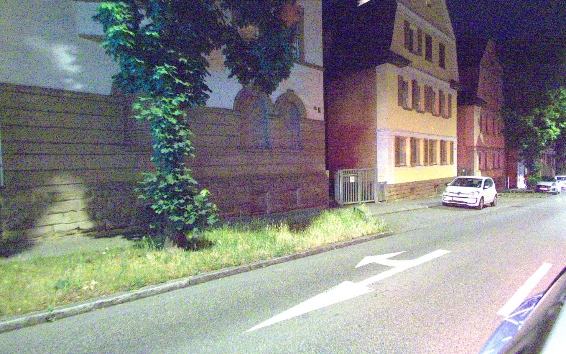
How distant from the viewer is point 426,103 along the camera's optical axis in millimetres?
17172

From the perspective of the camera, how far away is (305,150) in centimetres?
1078

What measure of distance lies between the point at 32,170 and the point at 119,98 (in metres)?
2.24

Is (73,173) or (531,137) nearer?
(73,173)

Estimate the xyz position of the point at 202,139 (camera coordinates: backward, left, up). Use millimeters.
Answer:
(-8114, 2134, 905)

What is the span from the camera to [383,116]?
14748 mm

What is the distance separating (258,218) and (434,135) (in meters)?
14.2

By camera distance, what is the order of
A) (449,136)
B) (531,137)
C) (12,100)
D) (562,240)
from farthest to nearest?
1. (531,137)
2. (449,136)
3. (562,240)
4. (12,100)

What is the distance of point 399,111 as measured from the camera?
1517 cm

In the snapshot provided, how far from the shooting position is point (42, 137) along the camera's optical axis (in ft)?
19.4

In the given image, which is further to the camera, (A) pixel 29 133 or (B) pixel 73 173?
(B) pixel 73 173

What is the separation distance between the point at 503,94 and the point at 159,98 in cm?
3333

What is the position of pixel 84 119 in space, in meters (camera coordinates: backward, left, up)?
(-6.35, 4.23, 1.14)

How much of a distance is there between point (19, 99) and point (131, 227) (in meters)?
3.30

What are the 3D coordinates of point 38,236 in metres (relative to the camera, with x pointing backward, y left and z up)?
(-5.86, 4.82, -1.20)

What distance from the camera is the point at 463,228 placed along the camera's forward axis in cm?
844

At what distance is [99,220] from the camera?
6.53m

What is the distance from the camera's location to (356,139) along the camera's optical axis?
16053 mm

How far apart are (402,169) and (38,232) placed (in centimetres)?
1488

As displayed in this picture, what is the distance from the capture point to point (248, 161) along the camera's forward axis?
9153 millimetres

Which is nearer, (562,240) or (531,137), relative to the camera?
(562,240)

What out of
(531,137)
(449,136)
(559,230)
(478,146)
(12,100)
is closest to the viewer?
(12,100)

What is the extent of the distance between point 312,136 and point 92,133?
706cm
